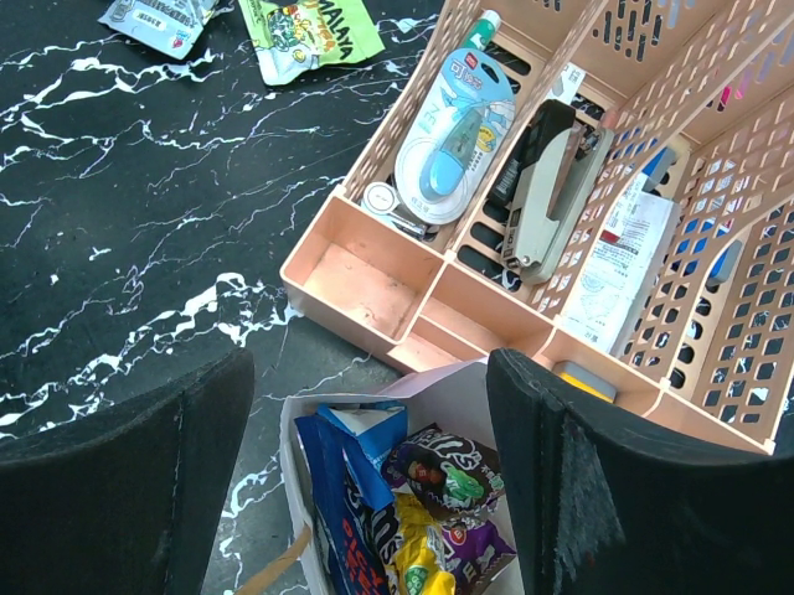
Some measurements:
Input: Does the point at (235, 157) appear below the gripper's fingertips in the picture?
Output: Nope.
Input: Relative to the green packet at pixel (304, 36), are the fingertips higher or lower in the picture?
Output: In the picture, the fingertips appear lower than the green packet at pixel (304, 36).
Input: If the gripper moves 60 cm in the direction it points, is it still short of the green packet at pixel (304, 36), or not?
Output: nope
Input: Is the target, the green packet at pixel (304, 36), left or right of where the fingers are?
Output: Confirmed: left.
